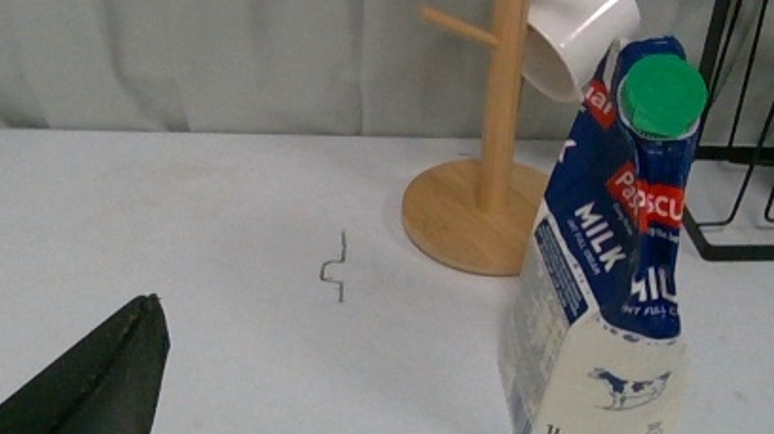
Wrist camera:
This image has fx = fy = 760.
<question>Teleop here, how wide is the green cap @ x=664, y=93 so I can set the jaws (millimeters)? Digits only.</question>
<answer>31</answer>
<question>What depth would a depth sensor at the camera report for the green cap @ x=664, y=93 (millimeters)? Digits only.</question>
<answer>281</answer>
